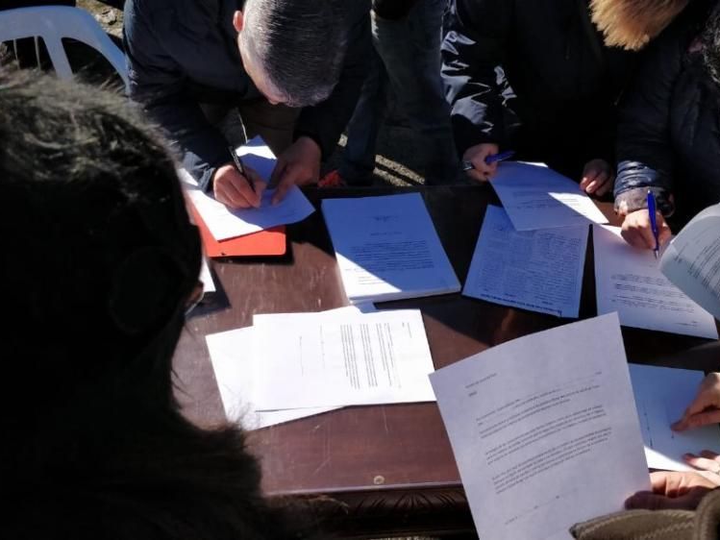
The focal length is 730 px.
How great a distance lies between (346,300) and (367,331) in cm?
10

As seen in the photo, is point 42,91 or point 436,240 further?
point 436,240

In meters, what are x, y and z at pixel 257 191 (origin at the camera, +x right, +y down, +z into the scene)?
(-0.23, -0.18, 1.65)

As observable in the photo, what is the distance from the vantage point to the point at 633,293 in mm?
1467

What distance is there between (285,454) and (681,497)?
1.98 feet

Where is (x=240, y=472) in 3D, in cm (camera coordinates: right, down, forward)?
(-12, 20, 72)

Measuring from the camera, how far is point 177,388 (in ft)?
3.63

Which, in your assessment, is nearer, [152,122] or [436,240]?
[152,122]

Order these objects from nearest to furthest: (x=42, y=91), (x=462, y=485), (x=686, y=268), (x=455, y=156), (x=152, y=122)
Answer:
(x=42, y=91), (x=152, y=122), (x=462, y=485), (x=686, y=268), (x=455, y=156)

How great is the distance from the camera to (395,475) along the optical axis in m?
1.14

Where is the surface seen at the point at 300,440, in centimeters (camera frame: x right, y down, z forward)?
(-10, 27, 117)

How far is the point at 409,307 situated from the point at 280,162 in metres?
0.56

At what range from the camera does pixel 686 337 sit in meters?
1.39

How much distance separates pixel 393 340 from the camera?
1.35 m

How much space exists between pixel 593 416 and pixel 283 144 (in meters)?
1.48

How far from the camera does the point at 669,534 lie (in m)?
0.92

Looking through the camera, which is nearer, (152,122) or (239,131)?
(152,122)

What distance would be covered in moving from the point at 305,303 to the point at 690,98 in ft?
3.39

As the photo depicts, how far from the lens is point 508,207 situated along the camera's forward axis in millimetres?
1669

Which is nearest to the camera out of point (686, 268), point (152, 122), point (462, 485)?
point (152, 122)

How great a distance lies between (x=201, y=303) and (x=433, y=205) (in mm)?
592

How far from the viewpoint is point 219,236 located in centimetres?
155

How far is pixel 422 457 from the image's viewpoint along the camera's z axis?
3.83 ft
